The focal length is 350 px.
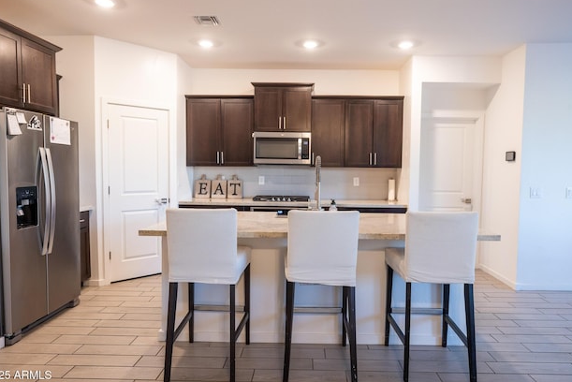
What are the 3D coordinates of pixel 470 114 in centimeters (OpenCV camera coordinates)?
(240, -99, 459)

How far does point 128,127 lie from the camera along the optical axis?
12.9ft

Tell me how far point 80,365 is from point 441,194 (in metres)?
4.36

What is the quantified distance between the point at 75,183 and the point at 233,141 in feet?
6.54

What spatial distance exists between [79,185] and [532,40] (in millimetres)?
4843

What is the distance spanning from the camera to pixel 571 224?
3817 mm

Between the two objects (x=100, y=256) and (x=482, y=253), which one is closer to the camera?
(x=100, y=256)

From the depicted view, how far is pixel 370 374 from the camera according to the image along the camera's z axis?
219 centimetres

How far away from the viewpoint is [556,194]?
12.5 feet

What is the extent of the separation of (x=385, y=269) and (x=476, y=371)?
82 cm

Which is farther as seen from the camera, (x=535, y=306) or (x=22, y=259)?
(x=535, y=306)

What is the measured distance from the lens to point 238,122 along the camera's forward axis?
4.60 meters

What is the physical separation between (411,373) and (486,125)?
3.55 metres

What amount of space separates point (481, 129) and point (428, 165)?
798mm

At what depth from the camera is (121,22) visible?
10.9 feet

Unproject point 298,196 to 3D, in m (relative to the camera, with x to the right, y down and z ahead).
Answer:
(0.17, 0.07, 4.86)

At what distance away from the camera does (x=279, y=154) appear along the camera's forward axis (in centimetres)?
446

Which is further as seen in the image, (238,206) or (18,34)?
(238,206)

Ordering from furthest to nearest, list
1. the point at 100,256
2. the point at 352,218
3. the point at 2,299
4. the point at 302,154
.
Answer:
the point at 302,154 > the point at 100,256 > the point at 2,299 > the point at 352,218

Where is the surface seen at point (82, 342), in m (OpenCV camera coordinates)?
(-1.49, 1.11, 2.56)

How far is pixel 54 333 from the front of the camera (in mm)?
2671

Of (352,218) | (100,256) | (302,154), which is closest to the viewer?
(352,218)

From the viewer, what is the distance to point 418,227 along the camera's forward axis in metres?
2.07
